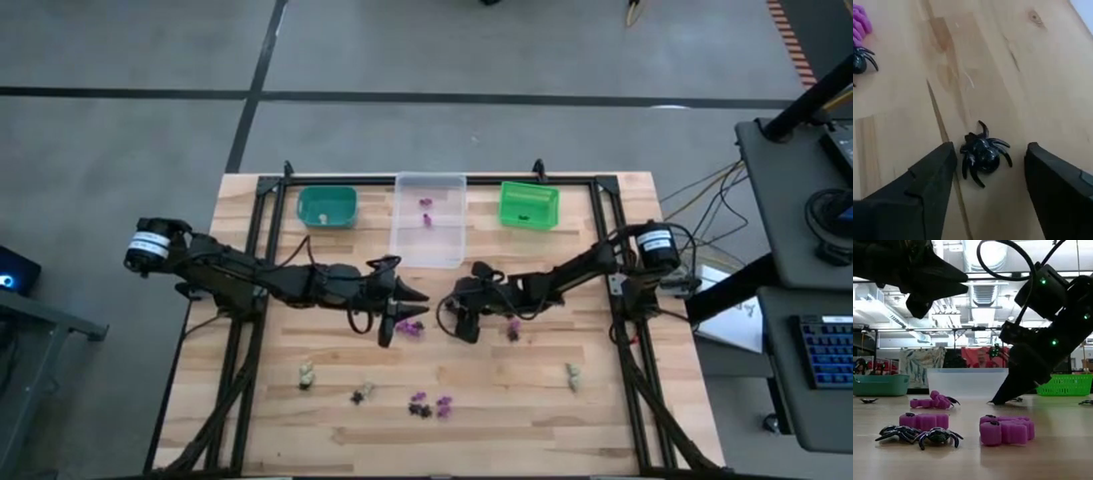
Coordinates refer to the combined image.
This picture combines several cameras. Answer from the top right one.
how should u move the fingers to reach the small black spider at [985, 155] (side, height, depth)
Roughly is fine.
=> Left: 3 mm, up: 2 mm, back: 1 mm.
